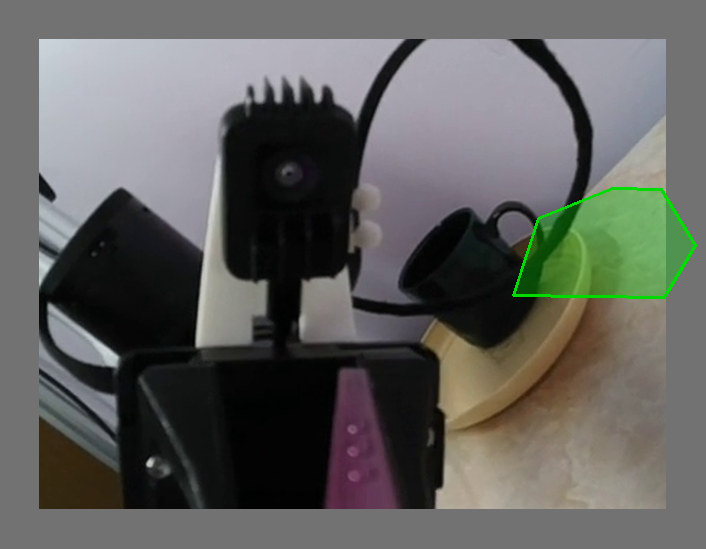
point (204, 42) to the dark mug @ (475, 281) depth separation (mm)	90
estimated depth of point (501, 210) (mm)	589
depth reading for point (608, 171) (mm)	703
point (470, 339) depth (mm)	609
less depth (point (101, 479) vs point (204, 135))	point (204, 135)
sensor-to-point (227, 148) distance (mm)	189
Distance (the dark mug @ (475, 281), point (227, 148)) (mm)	408
